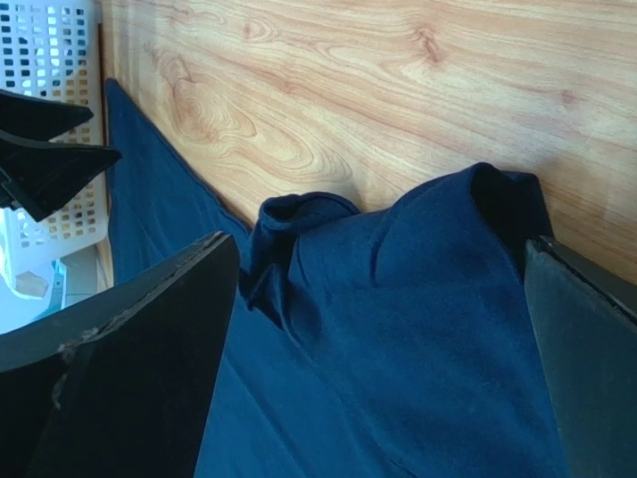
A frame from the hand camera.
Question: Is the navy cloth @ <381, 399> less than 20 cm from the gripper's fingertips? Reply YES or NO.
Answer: YES.

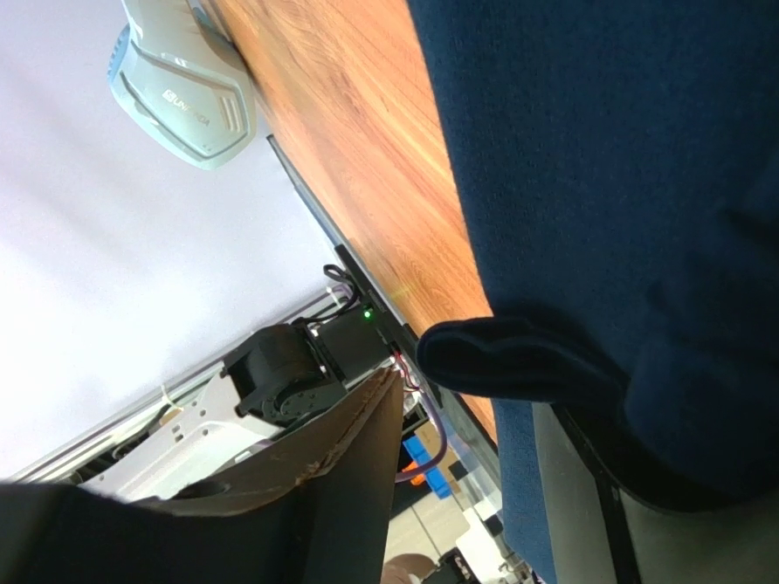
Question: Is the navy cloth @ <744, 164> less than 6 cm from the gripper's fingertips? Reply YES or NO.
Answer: NO.

